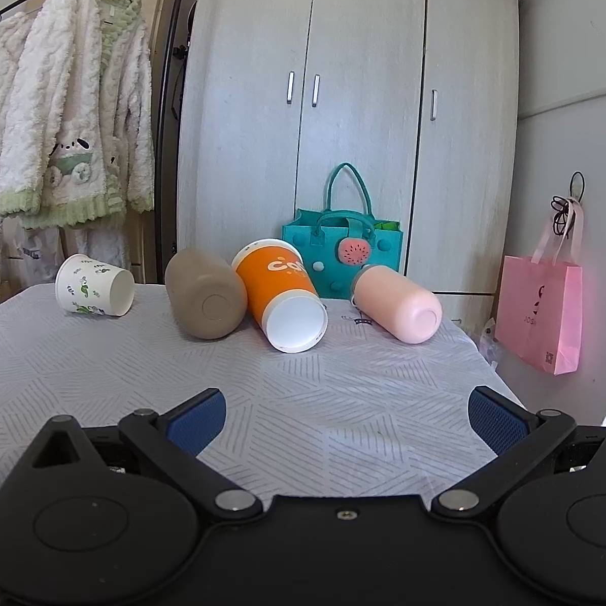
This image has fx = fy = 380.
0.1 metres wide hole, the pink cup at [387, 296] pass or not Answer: yes
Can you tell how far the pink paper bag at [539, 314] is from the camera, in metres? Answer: 0.877 metres
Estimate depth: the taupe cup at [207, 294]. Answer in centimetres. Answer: 33.2 centimetres
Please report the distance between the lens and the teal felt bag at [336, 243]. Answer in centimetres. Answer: 91.3 centimetres
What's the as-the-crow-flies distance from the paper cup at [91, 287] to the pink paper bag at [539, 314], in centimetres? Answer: 93.7 centimetres
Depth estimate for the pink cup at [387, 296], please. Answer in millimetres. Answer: 403 millimetres
